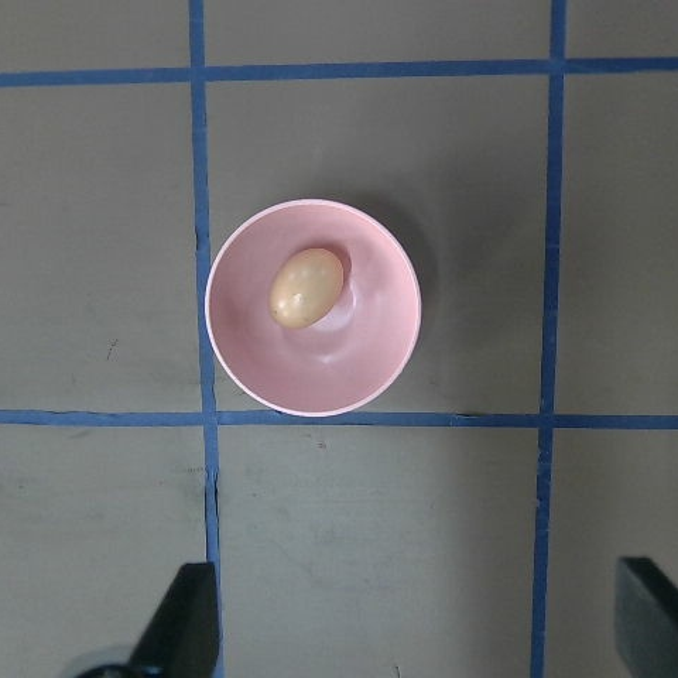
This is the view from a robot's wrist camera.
How far back from the lens is the pink bowl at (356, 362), in mm?
=> Depth: 443 millimetres.
Operator question: is the pink bowl to the gripper's left in this view? Yes or no?
=> Yes.
Suppose you drive the end effector forward by 150 millimetres. Would you still come up short of the egg? Yes or no?
=> Yes.
Determine the left-right offset of the egg from the fingertips. Measure in mm.
=> For the egg: 47 millimetres left.
in gripper-cam coordinates, is the egg an up move or a down move?
=> Up, toward the egg.
